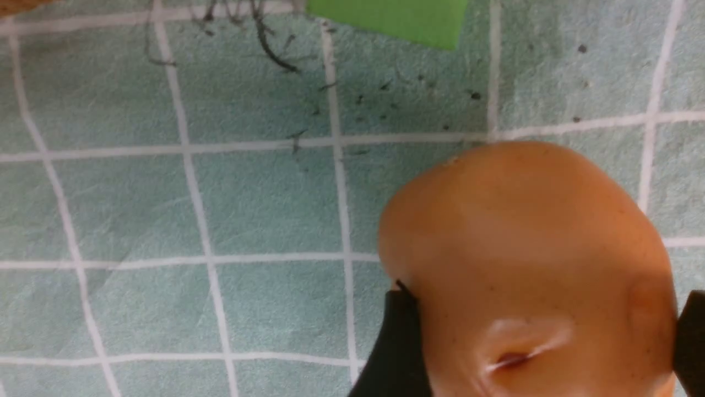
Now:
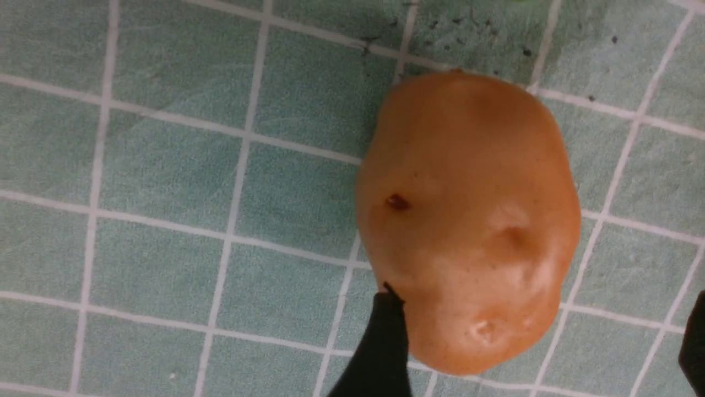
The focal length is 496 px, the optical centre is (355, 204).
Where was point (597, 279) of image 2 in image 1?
hidden
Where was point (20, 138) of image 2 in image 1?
[25, 313]
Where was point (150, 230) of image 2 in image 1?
[156, 364]
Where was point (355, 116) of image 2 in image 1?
[308, 214]
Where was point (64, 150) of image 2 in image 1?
[62, 313]
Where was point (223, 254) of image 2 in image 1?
[228, 372]
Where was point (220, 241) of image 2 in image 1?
[222, 361]
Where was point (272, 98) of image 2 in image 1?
[221, 219]
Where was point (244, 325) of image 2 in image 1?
out of view
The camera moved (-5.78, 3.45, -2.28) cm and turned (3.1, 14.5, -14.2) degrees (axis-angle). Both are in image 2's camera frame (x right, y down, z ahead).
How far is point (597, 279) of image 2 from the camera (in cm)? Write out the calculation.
Same point in image 1: hidden, so can't triangulate
Depth ~ 21.1 cm
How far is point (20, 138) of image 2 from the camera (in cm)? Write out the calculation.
Same point in image 1: (25, 313)
Lens distortion: small
With the camera's turn undone = (25, 313) rotated by (-3.1, -14.5, 14.2) degrees = (-230, 247)
Parallax in x = -230 - 20 = -250 px
Pixels from centre = -230 - 355 = -585 px
Depth = (focal length * move right - pixels from centre * move ahead) / parallax = (496 * (-5.78) - (-585) * (-2.28)) / (-250) = (-2866.88 - 1333.8) / (-250) = -4200.68 / (-250) = 16.8 cm
